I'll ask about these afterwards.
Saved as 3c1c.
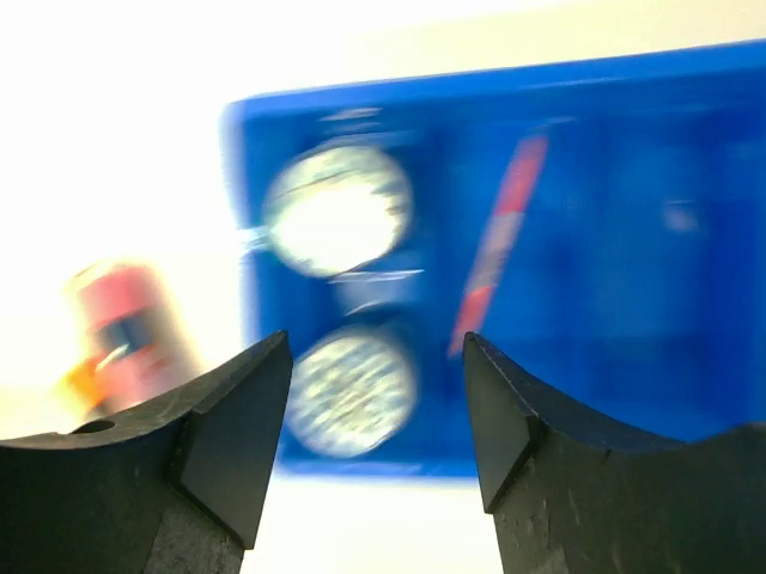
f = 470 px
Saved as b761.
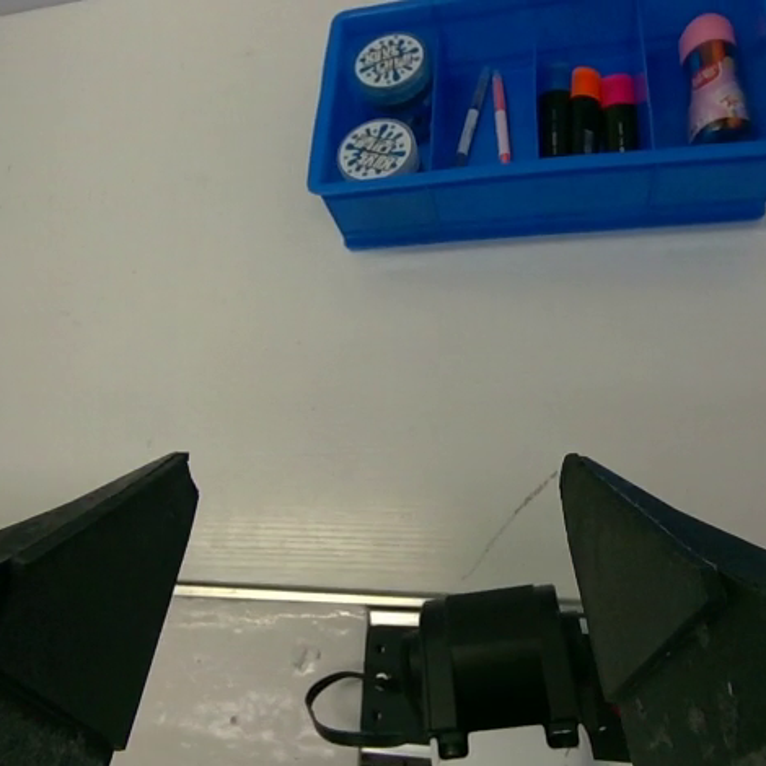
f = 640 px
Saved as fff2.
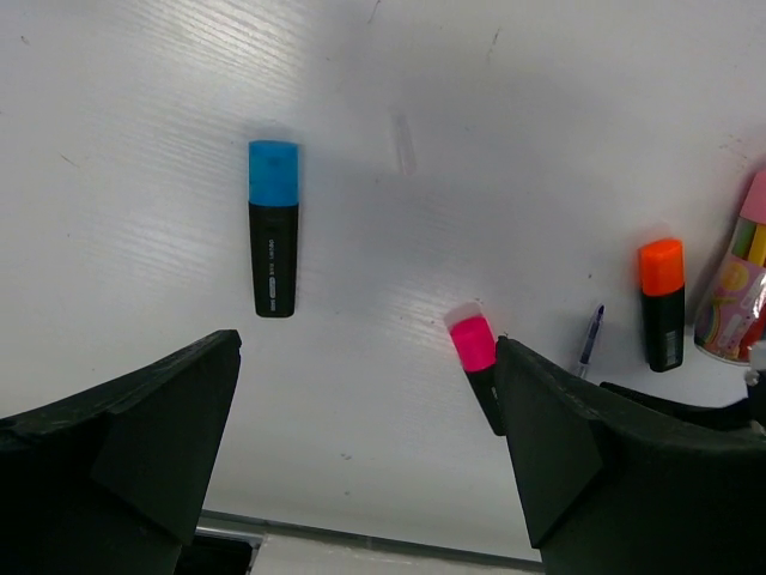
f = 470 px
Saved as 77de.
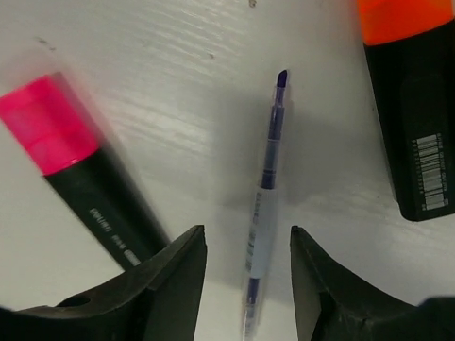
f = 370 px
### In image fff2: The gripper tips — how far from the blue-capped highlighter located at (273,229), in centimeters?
Around 13.7 cm to the blue-capped highlighter located at (273,229).

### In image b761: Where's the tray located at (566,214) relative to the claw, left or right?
For the tray located at (566,214), it's right.

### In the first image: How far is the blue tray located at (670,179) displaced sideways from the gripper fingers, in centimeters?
16.7 cm right, approximately.

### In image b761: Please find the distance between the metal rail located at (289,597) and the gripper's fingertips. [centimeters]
It measures 34.4 cm.

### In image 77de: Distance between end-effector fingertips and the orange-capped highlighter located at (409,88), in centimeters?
Close to 8.0 cm.

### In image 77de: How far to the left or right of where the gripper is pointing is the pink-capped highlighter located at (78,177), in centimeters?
Something like 6.5 cm left.

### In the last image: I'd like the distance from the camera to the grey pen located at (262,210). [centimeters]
It's about 16.2 cm away.

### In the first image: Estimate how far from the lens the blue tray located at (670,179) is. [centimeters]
I'd say 27.2 cm.

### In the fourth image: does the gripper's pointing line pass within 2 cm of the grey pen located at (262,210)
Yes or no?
yes

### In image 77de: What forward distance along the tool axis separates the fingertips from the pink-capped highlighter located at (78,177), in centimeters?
Estimated 1.4 cm.

